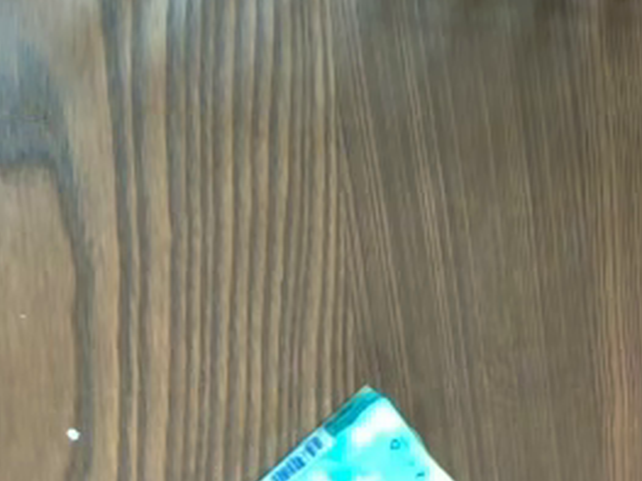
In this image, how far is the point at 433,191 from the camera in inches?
13.68

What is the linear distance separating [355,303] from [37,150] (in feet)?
0.471

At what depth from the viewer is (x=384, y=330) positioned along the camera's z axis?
34.5 centimetres

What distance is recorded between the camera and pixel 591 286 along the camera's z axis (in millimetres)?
375

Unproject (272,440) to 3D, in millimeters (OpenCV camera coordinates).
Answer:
(-20, 82, 335)

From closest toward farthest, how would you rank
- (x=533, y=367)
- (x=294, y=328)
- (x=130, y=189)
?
(x=130, y=189) → (x=294, y=328) → (x=533, y=367)

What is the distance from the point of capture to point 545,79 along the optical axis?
14.17 inches

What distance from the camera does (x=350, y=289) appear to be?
0.339 meters

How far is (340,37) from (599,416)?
0.212 m

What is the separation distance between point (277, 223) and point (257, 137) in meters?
0.036

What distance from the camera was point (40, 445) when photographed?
30.6 cm

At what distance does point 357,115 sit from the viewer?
33.4cm

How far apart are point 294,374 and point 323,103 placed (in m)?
0.113

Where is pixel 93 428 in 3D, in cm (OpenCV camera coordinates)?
(-8.9, 7.3, 31.2)

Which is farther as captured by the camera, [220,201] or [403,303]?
[403,303]

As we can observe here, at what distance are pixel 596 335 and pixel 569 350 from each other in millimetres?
16

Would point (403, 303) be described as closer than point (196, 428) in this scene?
No

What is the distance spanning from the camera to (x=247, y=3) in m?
0.316

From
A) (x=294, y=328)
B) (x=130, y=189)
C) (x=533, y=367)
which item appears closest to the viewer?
(x=130, y=189)

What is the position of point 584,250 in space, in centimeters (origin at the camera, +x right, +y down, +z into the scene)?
(12.1, 0.4, 37.2)

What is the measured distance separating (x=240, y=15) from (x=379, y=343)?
0.490ft

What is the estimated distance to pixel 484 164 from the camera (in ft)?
1.161

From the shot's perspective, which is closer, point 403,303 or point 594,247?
point 403,303
